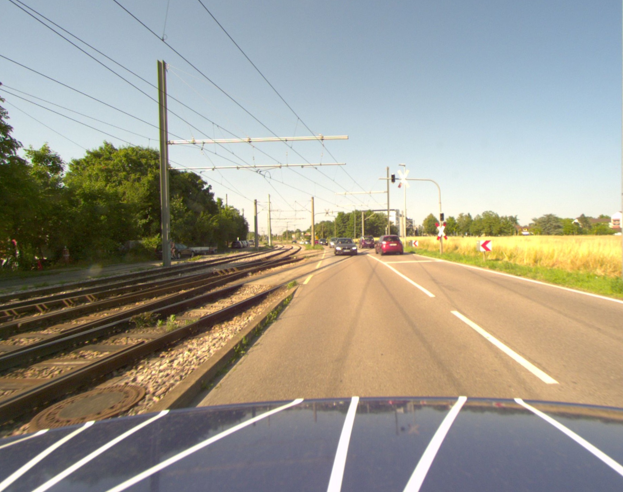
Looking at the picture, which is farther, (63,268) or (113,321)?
(63,268)

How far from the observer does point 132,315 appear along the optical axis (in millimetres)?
7673

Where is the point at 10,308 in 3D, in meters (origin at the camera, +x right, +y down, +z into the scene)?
(-8.11, 1.69, 10.07)

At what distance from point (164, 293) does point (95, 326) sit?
12.0 feet

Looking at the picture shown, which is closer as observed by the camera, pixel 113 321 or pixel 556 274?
pixel 113 321

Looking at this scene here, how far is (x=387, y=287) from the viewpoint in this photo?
9800mm

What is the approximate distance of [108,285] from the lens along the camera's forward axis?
13958 millimetres

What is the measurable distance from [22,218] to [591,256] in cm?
2693

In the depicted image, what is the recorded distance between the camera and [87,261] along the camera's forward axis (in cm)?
2491

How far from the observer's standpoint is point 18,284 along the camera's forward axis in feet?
55.1

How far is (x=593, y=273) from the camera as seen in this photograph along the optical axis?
8894 millimetres

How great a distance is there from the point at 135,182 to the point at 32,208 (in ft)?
69.2

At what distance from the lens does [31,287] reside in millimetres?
15062

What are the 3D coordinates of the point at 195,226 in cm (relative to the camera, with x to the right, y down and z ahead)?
(-1331, -235, 3982)

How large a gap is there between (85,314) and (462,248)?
1912 centimetres

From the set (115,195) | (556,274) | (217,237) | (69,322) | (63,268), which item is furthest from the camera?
(217,237)

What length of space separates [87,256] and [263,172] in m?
14.9

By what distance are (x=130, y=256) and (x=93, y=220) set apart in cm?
411

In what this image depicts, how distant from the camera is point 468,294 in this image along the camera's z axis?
305 inches

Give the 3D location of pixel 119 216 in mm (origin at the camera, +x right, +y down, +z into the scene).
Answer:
(-15681, -2466, 29168)

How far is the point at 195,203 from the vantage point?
4264cm

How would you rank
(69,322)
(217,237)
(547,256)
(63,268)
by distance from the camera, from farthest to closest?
(217,237), (63,268), (547,256), (69,322)

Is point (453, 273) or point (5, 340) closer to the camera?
point (5, 340)
